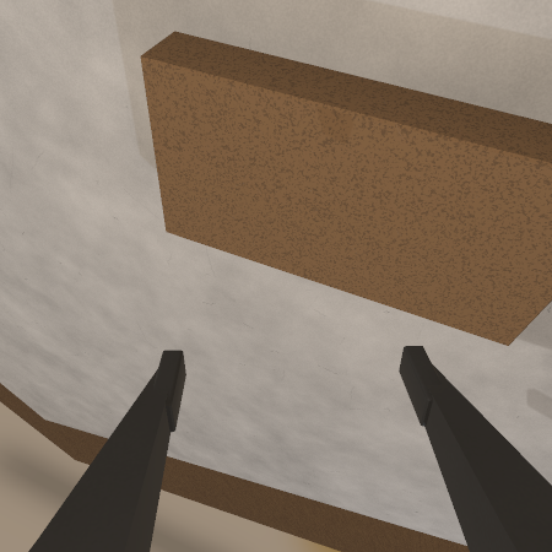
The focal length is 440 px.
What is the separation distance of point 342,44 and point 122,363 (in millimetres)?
358

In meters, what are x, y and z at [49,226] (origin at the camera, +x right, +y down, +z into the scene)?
(-0.150, -0.033, 0.288)

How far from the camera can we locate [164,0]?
0.16m

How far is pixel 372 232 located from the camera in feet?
0.54

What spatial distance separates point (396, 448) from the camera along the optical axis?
0.34 meters

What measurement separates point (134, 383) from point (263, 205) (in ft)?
1.09

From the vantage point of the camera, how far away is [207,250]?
0.814ft

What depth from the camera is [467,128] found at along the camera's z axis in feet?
0.44

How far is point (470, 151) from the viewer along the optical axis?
0.13 m

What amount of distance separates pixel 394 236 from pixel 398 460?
0.26m

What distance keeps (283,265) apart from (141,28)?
0.357 ft

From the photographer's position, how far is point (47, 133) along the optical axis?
0.739 feet

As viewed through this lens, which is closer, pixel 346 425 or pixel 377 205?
pixel 377 205

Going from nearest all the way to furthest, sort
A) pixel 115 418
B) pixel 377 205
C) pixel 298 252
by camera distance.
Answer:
pixel 377 205, pixel 298 252, pixel 115 418

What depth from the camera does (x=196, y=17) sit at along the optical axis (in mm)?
156

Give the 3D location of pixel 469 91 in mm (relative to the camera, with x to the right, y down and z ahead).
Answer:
(62, -60, 143)

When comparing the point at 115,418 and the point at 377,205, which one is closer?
the point at 377,205
